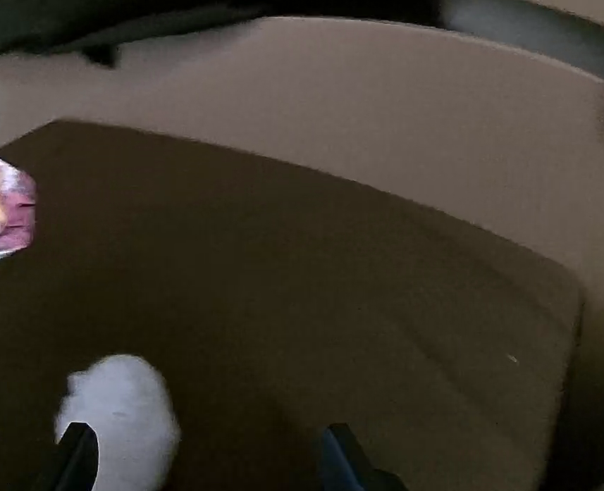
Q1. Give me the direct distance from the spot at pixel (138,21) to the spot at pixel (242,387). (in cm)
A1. ~29.3 centimetres

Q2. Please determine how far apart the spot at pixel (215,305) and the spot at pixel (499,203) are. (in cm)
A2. ~17.7 centimetres

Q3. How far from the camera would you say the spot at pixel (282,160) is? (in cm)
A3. ~32.9 centimetres

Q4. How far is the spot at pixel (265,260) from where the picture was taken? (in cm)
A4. ~23.3 centimetres

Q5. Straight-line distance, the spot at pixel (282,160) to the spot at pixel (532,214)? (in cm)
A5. ~18.4 centimetres

